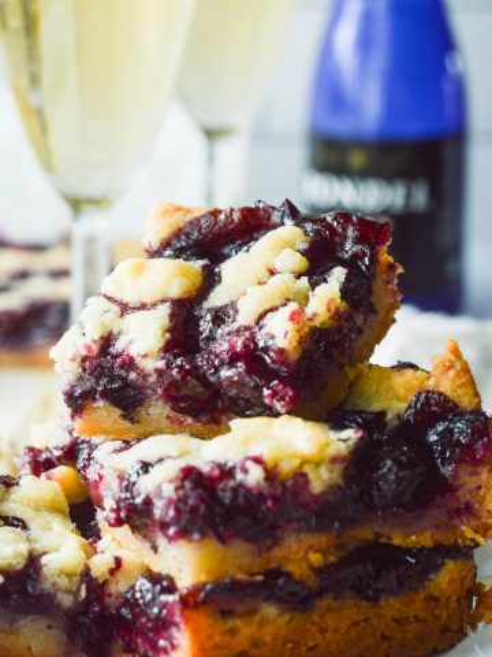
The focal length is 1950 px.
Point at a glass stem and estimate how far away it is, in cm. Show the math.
Location: (88, 255)
Edges: (73, 323), (92, 205)
Span in the image = √((92 − 73)² + (323 − 205)²) = 120 px
Real span ≈ 3.3 cm
Distance = focal length × real span ÷ span in the image = 1950 × 3.3 ÷ 120 = 53.6 cm
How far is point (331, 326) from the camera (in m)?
0.335
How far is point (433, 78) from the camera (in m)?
0.727
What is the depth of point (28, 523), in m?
0.342
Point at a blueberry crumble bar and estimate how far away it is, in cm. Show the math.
Location: (230, 322)
Edges: (66, 382), (391, 262)
Span in the image = √((391 − 66)² + (382 − 262)²) = 346 px
Real span ≈ 6.1 cm
Distance = focal length × real span ÷ span in the image = 1950 × 6.1 ÷ 346 = 34.4 cm
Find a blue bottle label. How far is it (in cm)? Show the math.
Location: (401, 201)
Edges: (317, 136), (461, 294)
Span in the image = √((461 − 317)² + (294 − 136)²) = 214 px
Real span ≈ 7.9 cm
Distance = focal length × real span ÷ span in the image = 1950 × 7.9 ÷ 214 = 72.0 cm
